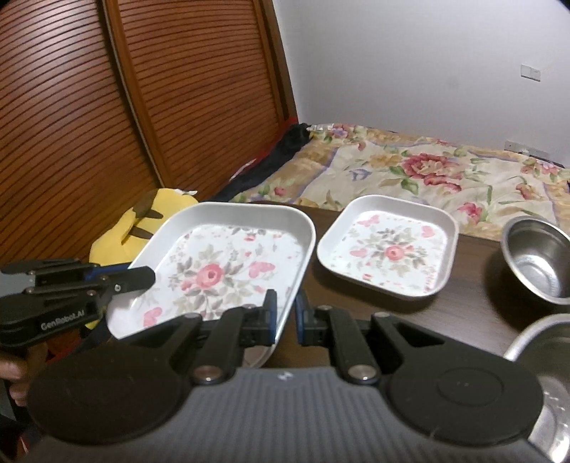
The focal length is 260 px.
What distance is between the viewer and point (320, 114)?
6.994 feet

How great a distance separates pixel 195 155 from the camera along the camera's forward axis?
861mm

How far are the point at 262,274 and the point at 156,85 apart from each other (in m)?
0.79

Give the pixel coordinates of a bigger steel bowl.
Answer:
(549, 385)

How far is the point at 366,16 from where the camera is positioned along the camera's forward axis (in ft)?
4.45

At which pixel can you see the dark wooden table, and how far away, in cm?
[474,313], 20.0 cm

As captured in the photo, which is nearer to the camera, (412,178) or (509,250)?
(509,250)

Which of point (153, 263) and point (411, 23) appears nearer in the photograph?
point (153, 263)

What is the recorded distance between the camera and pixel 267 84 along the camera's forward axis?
3.600 ft

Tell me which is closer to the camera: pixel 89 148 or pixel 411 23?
pixel 89 148

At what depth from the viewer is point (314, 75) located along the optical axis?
1.91 m

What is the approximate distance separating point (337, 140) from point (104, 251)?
1078mm

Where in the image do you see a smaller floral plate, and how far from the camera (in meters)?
(388,249), 0.290 meters

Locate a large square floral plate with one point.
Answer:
[221, 271]

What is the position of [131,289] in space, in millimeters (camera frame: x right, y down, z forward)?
(-114, 41, 166)

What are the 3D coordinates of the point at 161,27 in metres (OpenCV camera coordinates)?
(-0.400, -0.660, 0.574)

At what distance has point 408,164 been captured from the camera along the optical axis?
0.97m

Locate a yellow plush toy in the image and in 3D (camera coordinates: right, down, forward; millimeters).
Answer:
(143, 228), at (-382, -15, 626)

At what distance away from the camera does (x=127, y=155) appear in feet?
2.18

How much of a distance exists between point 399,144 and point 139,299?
1.25 m

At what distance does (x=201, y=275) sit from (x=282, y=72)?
1.24 m

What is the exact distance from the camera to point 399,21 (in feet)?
4.17
